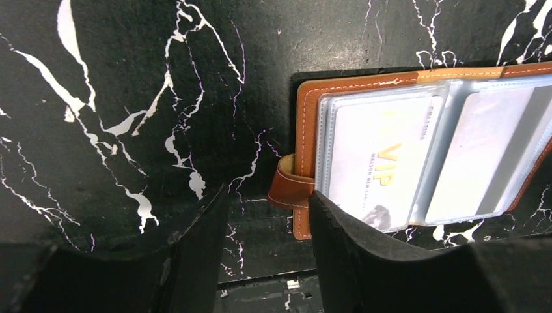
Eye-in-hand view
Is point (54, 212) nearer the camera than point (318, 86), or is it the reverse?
point (318, 86)
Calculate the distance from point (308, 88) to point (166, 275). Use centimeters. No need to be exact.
9 cm
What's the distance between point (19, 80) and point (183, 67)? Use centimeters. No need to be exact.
7 cm
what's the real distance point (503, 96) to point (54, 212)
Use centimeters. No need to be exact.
24 cm
